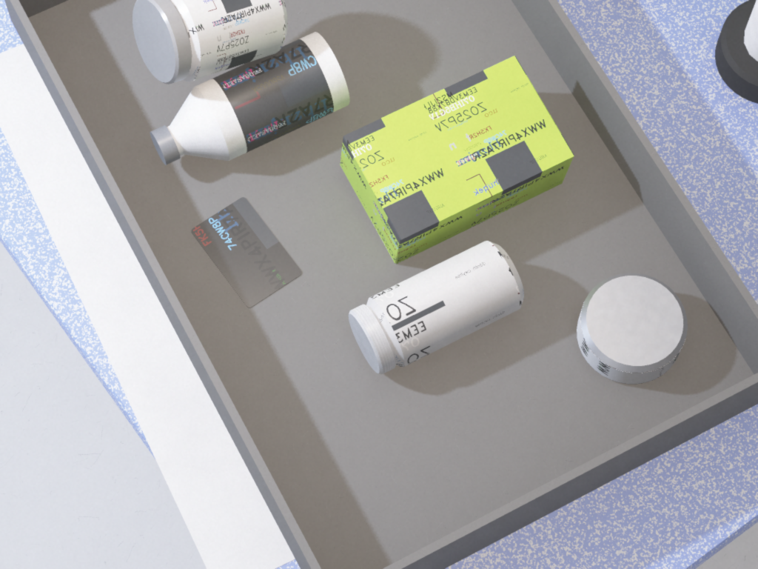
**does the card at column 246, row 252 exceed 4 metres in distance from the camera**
no

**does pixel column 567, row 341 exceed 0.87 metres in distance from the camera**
yes

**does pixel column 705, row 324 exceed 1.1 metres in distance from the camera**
yes

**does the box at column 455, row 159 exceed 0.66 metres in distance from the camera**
yes

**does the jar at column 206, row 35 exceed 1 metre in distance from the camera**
yes

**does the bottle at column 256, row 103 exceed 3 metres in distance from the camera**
no

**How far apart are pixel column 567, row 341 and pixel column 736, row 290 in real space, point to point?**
0.14 metres

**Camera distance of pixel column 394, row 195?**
1.47 metres

